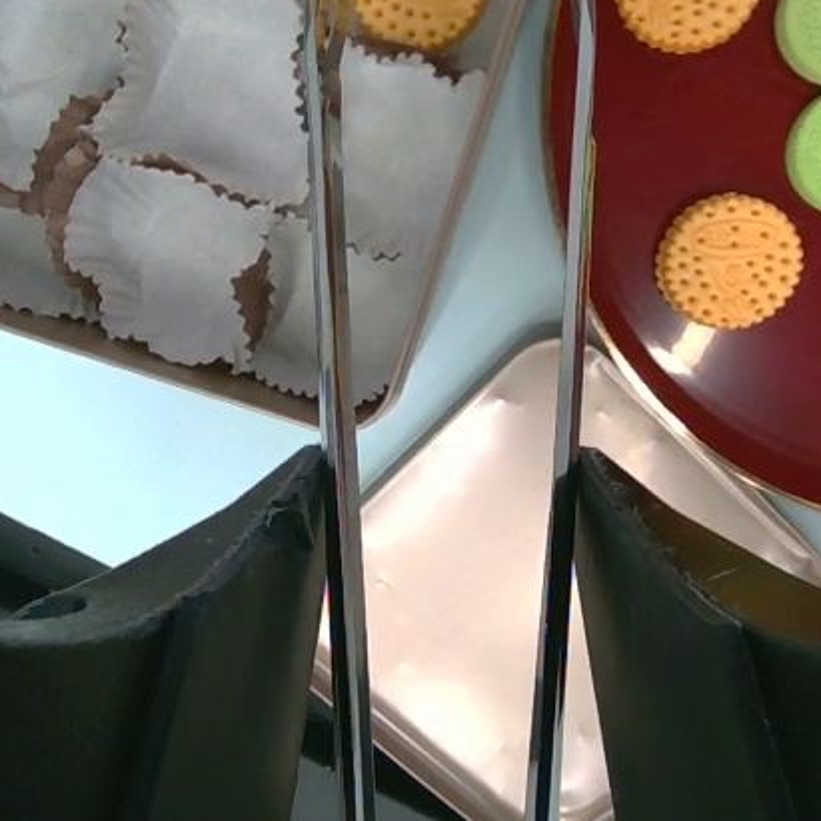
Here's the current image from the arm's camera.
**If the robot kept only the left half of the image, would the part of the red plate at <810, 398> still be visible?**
no

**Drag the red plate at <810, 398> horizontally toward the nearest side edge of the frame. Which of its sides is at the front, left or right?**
right

